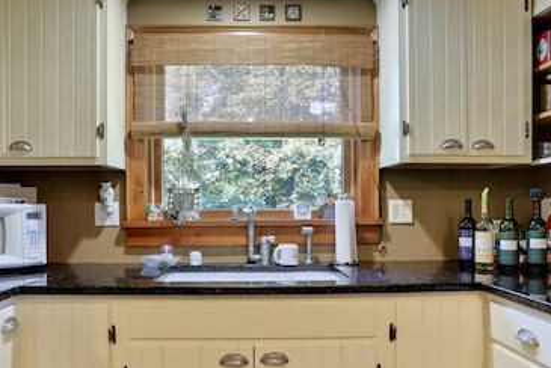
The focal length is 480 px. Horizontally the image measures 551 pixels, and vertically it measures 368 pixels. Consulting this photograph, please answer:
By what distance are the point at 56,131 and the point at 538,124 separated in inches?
82.0

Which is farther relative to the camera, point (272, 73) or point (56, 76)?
point (272, 73)

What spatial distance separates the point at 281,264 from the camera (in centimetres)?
216

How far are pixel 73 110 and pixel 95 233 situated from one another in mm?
611

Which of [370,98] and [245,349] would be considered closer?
[245,349]

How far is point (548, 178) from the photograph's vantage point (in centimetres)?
232

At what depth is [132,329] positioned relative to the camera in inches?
63.7

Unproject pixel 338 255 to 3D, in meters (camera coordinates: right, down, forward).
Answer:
(0.29, 0.33, 2.17)

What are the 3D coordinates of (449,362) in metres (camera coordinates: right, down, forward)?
(0.61, 0.64, 1.67)

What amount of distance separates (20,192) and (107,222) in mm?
396

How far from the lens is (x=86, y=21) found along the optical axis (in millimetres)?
1971

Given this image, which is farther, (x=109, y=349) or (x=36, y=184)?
(x=36, y=184)

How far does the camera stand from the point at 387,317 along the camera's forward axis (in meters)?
1.67

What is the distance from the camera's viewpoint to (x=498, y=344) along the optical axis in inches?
63.0

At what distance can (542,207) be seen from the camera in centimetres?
233

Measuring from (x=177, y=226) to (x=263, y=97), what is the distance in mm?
749

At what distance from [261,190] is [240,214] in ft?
0.54

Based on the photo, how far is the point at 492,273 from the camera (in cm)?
188

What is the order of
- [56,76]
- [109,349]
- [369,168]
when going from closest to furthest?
[109,349]
[56,76]
[369,168]

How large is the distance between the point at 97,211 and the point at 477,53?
1837 mm

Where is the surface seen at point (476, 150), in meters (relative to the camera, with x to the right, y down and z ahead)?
(0.85, -0.14, 2.05)

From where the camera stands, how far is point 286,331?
5.37 feet

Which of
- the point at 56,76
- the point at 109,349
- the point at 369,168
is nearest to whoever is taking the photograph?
the point at 109,349
